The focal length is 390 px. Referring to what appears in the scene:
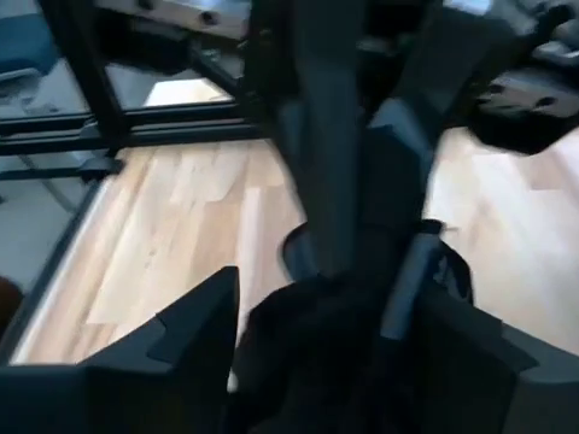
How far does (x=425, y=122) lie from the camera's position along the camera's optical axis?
10.7 cm

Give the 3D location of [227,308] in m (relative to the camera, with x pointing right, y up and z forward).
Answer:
(-0.014, -0.020, 0.086)

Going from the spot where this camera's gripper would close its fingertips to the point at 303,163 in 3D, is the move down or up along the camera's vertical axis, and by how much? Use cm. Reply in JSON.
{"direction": "up", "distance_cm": 3.4}

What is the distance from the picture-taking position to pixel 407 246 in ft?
0.318

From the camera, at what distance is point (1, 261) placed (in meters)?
1.389

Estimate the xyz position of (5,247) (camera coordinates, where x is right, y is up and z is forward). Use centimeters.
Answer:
(-106.6, -11.6, 142.9)

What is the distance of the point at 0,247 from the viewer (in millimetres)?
1432

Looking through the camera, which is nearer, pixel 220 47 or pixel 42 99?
pixel 220 47

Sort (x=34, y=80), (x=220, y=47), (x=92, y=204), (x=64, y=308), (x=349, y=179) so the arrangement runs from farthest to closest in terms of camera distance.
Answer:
(x=34, y=80)
(x=92, y=204)
(x=64, y=308)
(x=220, y=47)
(x=349, y=179)

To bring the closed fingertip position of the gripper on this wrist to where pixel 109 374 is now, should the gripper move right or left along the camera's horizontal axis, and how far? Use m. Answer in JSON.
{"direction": "left", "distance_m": 0.026}

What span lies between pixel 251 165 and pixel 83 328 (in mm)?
258

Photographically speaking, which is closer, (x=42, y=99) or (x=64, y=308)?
(x=64, y=308)

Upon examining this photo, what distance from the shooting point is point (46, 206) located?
1570 millimetres

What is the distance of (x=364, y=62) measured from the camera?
0.443ft

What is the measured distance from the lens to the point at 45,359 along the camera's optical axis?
12.86 inches

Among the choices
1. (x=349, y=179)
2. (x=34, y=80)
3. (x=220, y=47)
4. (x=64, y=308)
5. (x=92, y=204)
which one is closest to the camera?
(x=349, y=179)

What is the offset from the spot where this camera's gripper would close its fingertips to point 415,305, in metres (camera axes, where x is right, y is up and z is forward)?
(0.021, -0.001, -0.020)

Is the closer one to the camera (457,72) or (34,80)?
(457,72)

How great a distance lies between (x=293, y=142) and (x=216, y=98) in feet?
1.693

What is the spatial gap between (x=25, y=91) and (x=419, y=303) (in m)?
1.765

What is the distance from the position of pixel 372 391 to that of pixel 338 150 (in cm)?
5.8

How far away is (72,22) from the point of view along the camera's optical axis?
0.422 meters

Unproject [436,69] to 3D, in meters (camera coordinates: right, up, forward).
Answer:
(0.040, 0.041, 0.109)

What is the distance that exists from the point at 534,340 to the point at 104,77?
529 millimetres

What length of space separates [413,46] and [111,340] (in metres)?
0.333

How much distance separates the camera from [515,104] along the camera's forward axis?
0.484ft

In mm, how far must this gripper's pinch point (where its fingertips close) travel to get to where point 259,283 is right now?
263
